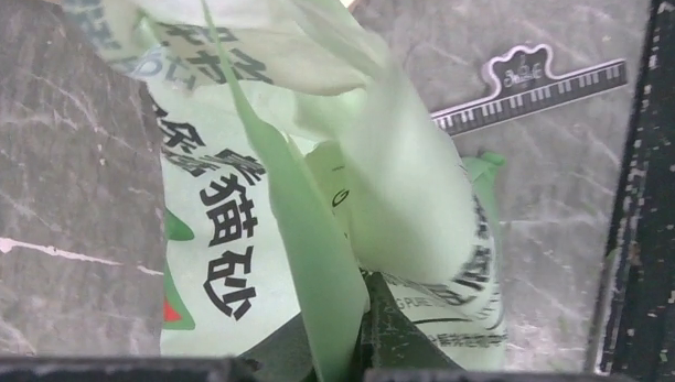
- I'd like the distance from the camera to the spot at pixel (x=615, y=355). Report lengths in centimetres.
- About 30.1 cm
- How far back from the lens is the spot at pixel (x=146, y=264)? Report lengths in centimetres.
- About 34.6 cm
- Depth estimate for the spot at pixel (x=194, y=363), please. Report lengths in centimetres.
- About 3.5 cm
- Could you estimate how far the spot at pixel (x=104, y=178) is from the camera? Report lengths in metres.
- About 0.357 m
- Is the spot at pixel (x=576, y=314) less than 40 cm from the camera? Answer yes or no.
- Yes
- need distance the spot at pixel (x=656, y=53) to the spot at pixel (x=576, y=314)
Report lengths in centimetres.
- About 19.3 cm
